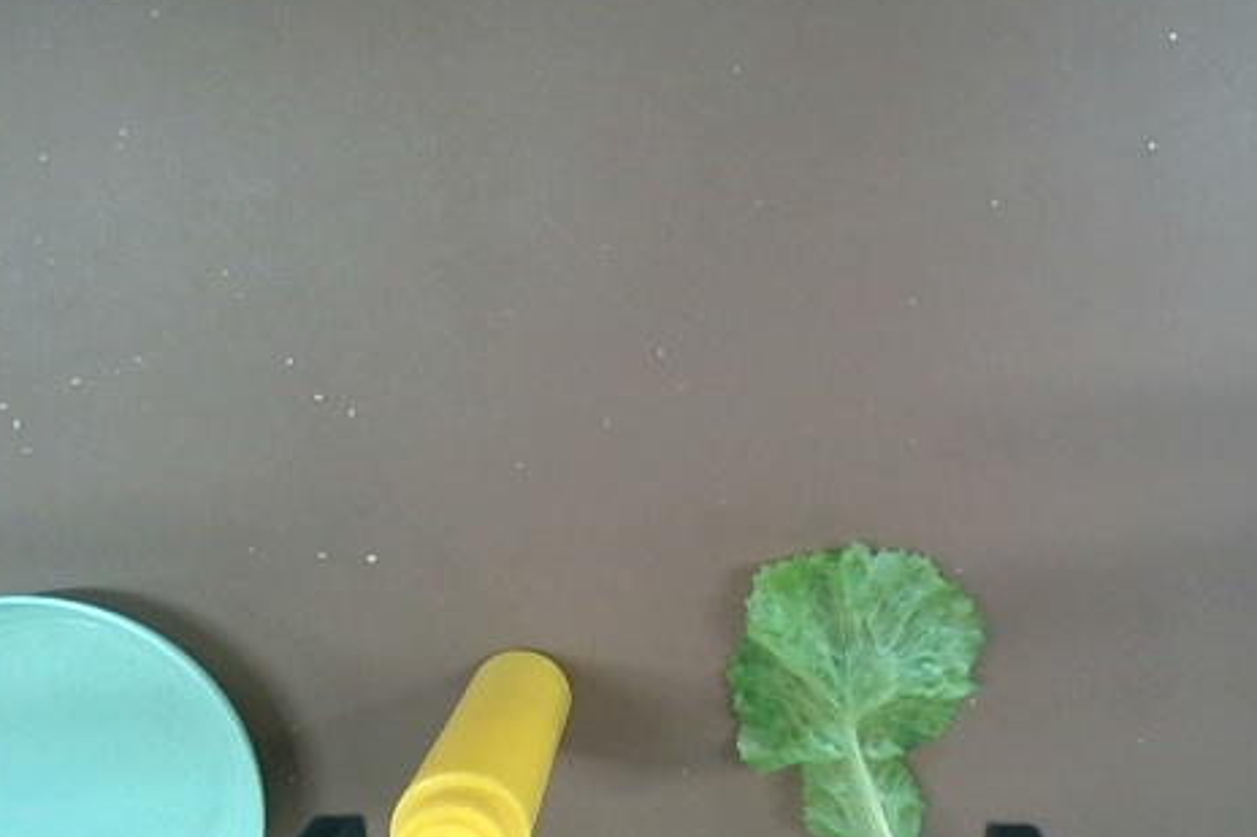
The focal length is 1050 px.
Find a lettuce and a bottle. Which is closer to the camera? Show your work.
Lettuce: pixel (860, 648), depth ≈ 47.8 cm
Bottle: pixel (472, 797), depth ≈ 35.3 cm
Depths: 35.3 < 47.8
Closer: bottle
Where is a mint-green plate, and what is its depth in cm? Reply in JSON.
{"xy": [71, 773], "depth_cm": 49.3}
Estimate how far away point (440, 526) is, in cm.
48.0
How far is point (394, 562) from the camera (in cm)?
48.2
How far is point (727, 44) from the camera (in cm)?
44.5
